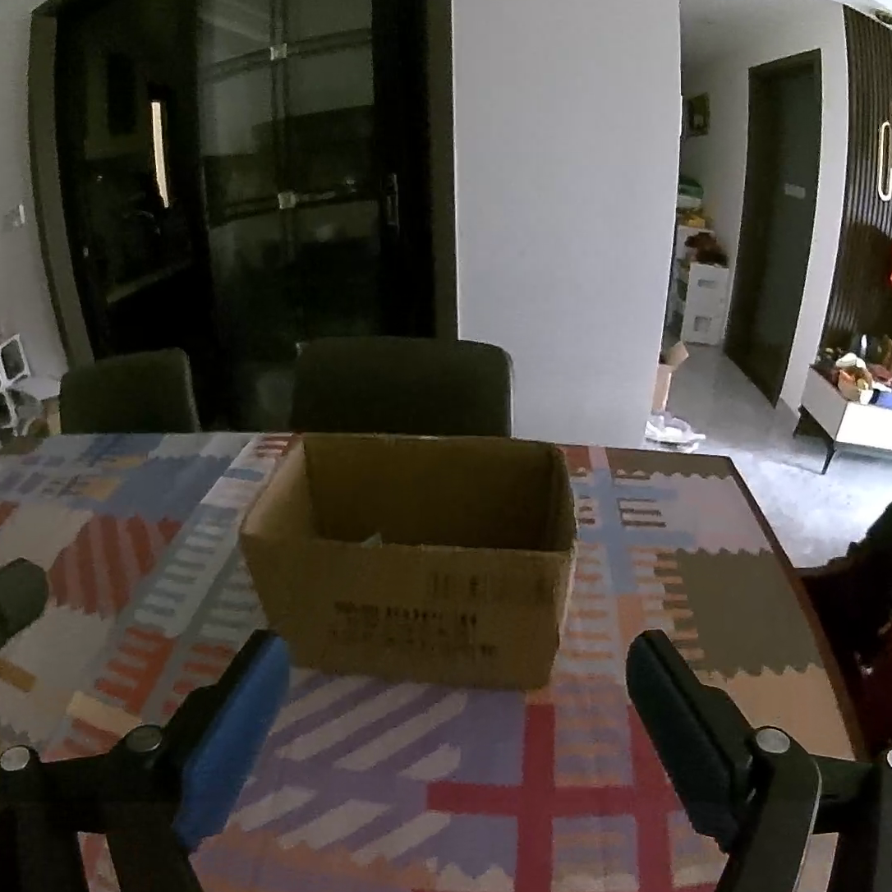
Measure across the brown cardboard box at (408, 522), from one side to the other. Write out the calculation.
True size ≈ 20.3 cm
Opposite edges: (401, 678), (413, 438)
Size in pixels = √((413 - 401)² + (678 - 438)²) = 240 px
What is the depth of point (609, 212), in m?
1.16
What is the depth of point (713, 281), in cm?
296.1
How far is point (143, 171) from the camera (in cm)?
133.0
